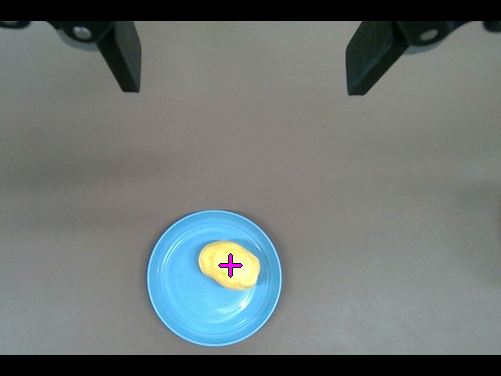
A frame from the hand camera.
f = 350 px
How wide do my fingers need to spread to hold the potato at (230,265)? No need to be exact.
roughly 62 mm
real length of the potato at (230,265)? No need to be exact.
roughly 89 mm
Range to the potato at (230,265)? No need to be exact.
roughly 493 mm
